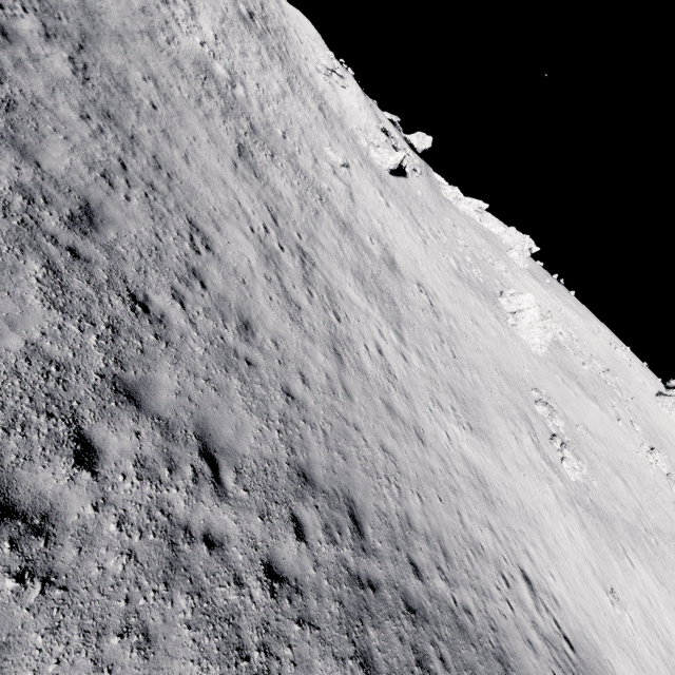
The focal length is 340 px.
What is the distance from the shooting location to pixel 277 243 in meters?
13.9

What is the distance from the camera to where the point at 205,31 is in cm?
1958

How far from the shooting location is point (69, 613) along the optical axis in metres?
3.79

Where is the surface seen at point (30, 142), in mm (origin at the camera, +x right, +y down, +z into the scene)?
(-6540, -4140, 7180)

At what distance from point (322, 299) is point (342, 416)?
214 inches

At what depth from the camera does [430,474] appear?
12383 millimetres

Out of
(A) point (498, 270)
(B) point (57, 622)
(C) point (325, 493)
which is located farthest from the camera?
(A) point (498, 270)

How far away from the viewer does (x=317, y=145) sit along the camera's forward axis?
25031 millimetres

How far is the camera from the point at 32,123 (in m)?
7.52

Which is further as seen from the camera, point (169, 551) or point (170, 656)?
point (169, 551)

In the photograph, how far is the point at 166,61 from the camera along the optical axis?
1480 centimetres

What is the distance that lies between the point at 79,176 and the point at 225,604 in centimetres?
915

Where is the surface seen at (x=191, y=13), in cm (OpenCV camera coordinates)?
(-831, -1845, 1920)

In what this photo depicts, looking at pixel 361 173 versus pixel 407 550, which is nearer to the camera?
pixel 407 550

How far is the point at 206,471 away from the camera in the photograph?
237 inches

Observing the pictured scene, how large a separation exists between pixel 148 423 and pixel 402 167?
40.2 meters

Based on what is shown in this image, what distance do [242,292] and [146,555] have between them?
6958mm

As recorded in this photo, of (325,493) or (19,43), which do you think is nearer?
(325,493)

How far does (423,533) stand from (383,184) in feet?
98.0

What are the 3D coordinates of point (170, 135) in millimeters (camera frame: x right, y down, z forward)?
(-5955, -7195, 12023)

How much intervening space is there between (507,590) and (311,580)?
9354 millimetres

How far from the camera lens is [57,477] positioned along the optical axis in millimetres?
4418

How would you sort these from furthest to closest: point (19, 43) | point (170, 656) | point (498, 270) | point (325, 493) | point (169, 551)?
1. point (498, 270)
2. point (19, 43)
3. point (325, 493)
4. point (169, 551)
5. point (170, 656)
